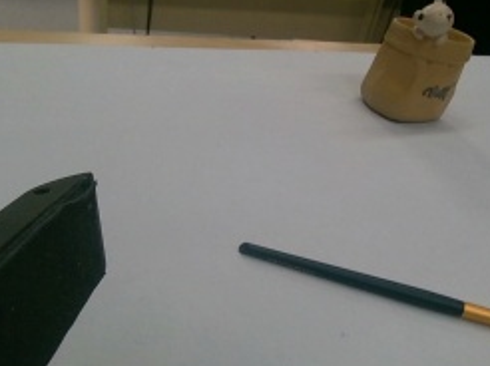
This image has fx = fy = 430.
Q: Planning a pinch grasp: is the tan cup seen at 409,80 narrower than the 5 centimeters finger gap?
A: Nope
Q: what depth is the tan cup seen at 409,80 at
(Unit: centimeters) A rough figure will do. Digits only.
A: 37
